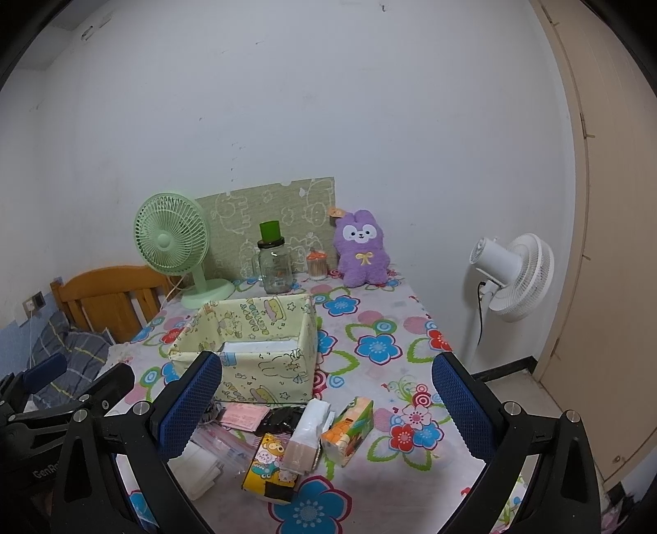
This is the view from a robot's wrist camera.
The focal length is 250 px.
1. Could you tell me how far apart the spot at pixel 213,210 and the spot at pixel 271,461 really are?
Approximately 71.7 cm
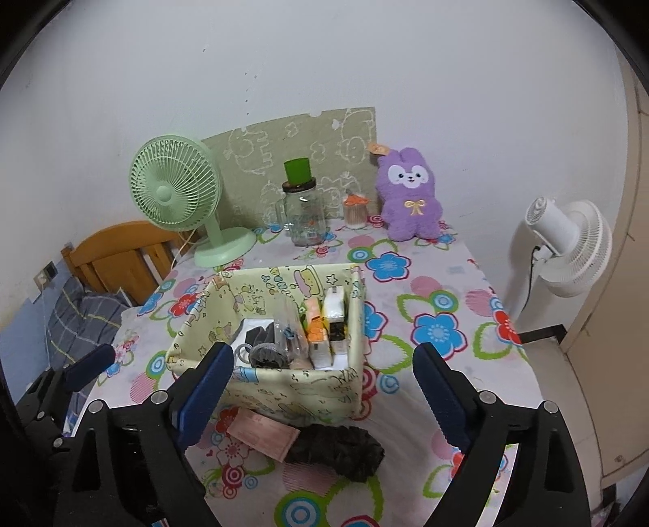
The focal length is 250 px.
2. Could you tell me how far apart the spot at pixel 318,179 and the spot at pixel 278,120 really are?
Approximately 18.5 cm
